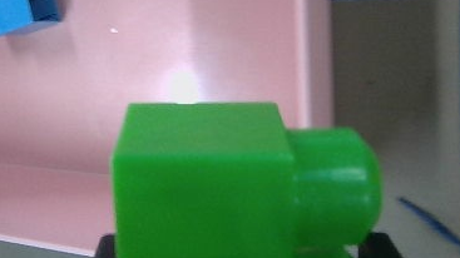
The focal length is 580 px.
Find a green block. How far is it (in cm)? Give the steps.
Pixel: (238, 208)
Opposite edges: (117, 228), (369, 228)
Size in the image = 369 − 117 = 252 px
Actual size ≈ 5.8 cm
Depth = focal length × actual size ÷ size in the image = 580 × 5.8 ÷ 252 = 13.3 cm
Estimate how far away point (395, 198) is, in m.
0.349
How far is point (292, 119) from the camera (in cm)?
36.9
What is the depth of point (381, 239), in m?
0.147
